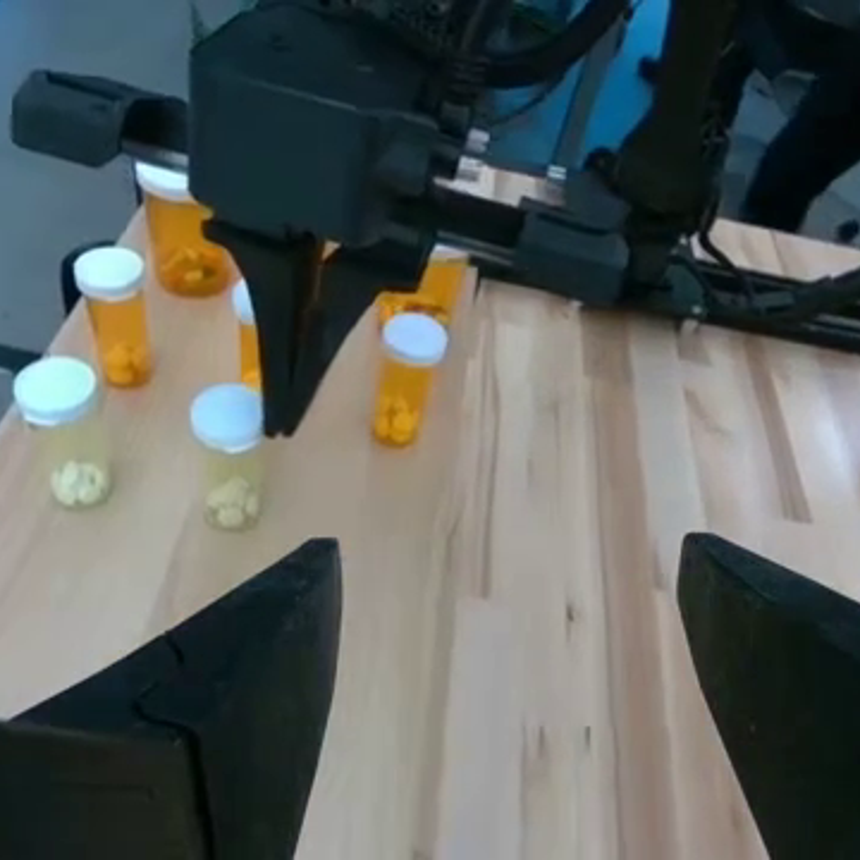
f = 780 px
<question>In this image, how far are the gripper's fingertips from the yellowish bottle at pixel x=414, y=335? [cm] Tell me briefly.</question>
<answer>Roughly 21.9 centimeters.</answer>
